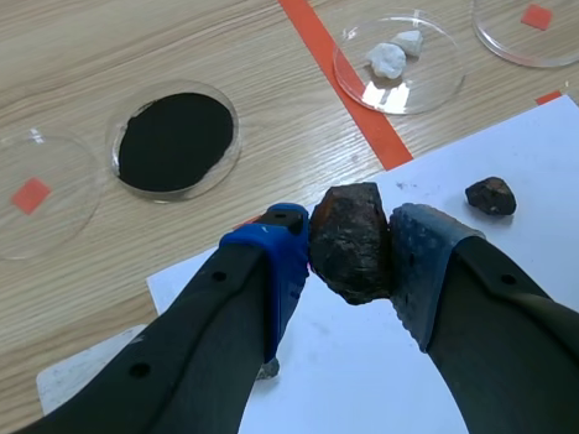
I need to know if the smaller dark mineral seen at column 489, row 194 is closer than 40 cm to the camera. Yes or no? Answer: yes
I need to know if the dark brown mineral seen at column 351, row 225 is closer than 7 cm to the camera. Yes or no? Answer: no
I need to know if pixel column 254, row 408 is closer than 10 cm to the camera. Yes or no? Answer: no
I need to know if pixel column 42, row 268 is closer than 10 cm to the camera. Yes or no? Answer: no
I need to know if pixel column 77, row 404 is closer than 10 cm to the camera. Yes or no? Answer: yes
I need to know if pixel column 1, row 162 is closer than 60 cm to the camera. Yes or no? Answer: yes
